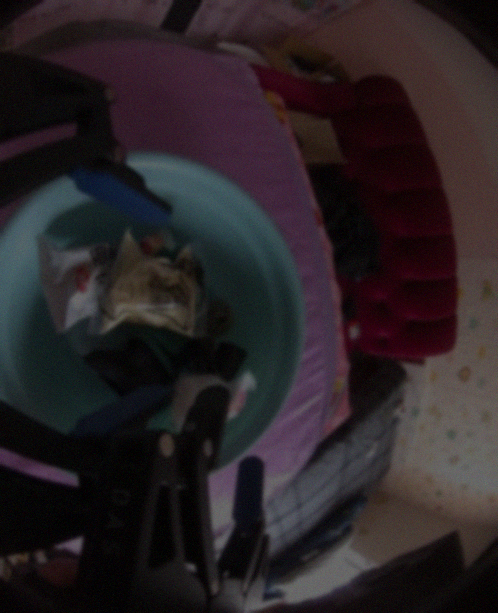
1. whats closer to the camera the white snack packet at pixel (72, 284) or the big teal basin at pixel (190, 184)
the white snack packet
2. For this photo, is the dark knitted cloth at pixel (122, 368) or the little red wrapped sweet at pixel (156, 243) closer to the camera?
the dark knitted cloth
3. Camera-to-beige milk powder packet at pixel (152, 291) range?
around 15.5 centimetres
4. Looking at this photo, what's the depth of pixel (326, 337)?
around 35.6 centimetres
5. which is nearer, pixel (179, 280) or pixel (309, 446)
pixel (179, 280)
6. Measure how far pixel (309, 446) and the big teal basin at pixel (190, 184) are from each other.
around 43.5 centimetres
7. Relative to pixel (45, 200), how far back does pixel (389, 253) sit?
around 67.3 centimetres
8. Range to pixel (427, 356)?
around 76.8 centimetres
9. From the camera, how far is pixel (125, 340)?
around 16.6 centimetres
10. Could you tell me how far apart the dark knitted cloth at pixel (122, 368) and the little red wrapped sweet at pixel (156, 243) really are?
around 9.8 centimetres
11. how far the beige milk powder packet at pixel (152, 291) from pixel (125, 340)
around 4.7 centimetres
